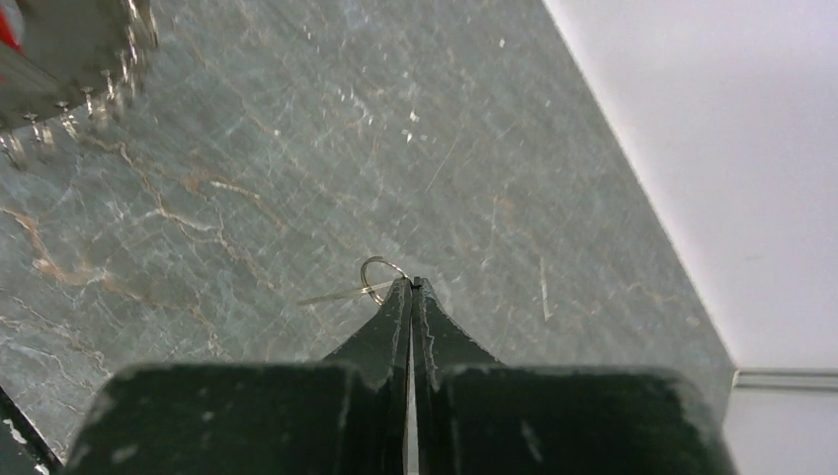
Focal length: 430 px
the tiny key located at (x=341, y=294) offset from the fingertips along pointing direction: 0.095 metres
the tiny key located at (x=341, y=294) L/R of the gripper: left
